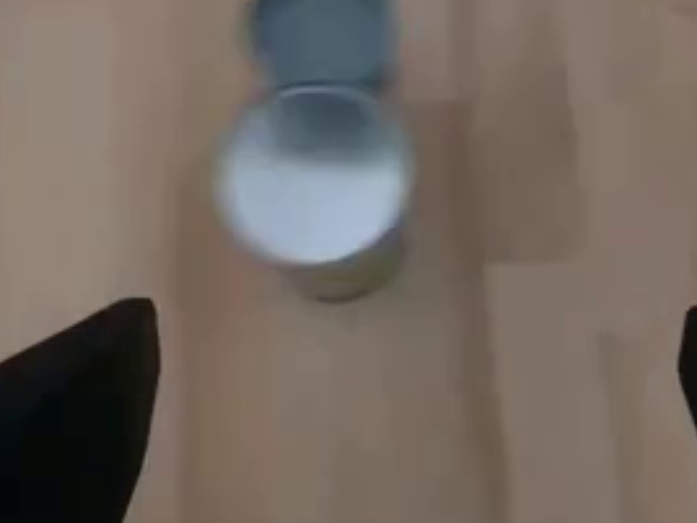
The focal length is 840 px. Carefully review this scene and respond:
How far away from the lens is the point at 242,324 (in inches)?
15.00

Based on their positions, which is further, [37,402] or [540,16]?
[540,16]

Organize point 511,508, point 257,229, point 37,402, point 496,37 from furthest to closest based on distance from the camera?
point 496,37, point 511,508, point 257,229, point 37,402

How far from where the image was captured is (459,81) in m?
0.394

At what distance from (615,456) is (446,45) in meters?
0.202

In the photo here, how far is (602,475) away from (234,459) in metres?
0.158

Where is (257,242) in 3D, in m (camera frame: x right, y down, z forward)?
(-0.031, -0.007, 0.292)

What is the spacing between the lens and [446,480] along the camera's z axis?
0.365 m

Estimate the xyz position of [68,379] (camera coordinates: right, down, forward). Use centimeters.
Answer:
(-2.6, 1.1, 8.0)

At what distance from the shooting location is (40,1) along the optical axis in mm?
415

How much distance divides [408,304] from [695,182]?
14.4 centimetres

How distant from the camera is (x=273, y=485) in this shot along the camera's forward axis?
0.368m

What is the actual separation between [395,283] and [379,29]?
0.112 metres

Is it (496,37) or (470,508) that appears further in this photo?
(496,37)

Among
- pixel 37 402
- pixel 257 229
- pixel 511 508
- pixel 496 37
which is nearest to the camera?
pixel 37 402

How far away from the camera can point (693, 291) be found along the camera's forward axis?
0.372m

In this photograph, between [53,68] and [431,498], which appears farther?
[53,68]

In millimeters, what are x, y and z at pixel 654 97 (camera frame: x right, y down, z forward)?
(144, -78, 388)

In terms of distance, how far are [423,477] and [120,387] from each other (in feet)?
0.951

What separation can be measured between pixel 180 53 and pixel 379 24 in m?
0.113

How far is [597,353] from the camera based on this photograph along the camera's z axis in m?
0.370

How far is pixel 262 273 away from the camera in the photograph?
0.384 metres

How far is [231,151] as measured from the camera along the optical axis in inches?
11.68
